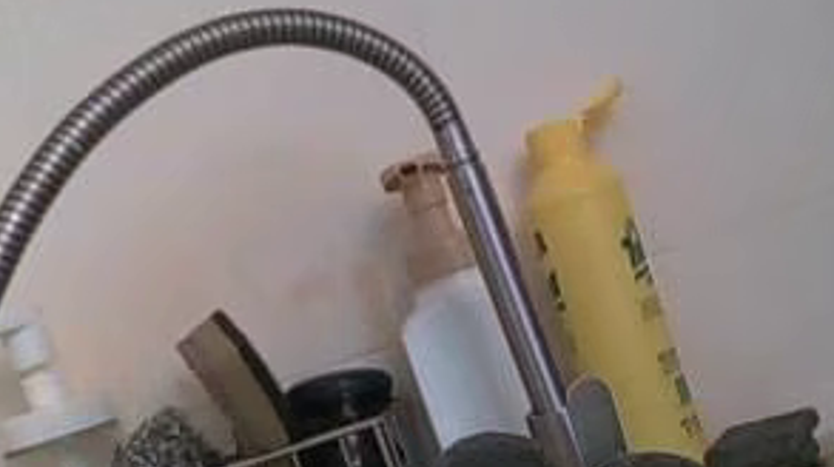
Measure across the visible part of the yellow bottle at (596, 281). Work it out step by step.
True span ≈ 4.8 cm
Edges: (551, 293), (651, 269)
Span in the image = √((651 − 551)² + (293 − 269)²) = 103 px
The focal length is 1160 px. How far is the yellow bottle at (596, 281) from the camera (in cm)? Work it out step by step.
Depth = focal length × true span ÷ span in the image = 1160 × 4.8 ÷ 103 = 54.1 cm
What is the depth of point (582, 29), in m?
0.555
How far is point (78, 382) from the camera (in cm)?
56.0
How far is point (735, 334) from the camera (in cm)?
56.3
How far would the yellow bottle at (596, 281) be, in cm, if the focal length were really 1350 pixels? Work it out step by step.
Depth = focal length × true span ÷ span in the image = 1350 × 4.8 ÷ 103 = 62.9 cm
